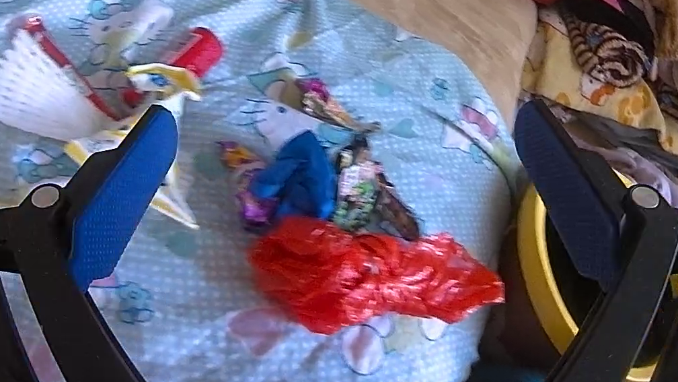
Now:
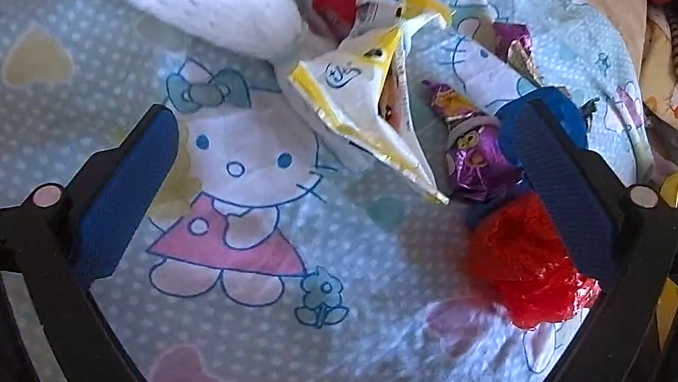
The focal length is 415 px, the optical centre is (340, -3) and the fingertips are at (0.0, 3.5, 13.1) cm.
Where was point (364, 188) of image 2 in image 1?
[164, 227]
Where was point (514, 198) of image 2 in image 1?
[273, 225]
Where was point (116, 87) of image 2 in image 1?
out of view
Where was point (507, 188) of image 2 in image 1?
[272, 218]
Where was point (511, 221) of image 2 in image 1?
[273, 243]
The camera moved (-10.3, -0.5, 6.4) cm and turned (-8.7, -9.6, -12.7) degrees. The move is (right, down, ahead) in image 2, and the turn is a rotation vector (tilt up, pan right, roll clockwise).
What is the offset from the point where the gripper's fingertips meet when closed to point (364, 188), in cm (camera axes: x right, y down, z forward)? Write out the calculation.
In image 1: (164, 227)
Lens distortion: too large to triangulate
Depth ≈ 17.0 cm
Right of the camera ≈ 1.1 cm
Down from the camera ≈ 8.5 cm
From the fingertips = (right, down, depth) − fingertips = (1.1, 8.5, 17.0) − (0.0, 3.5, 13.1) = (1.1, 5.0, 3.9) cm
Between the fingers? no
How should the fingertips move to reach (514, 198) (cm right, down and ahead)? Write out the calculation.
In image 1: (273, 225)
Lens distortion: too large to triangulate
Depth ≈ 16.3 cm
Right of the camera ≈ 8.0 cm
Down from the camera ≈ 9.3 cm
From the fingertips = (right, down, depth) − fingertips = (8.0, 9.3, 16.3) − (0.0, 3.5, 13.1) = (8.0, 5.8, 3.2) cm
Between the fingers? no
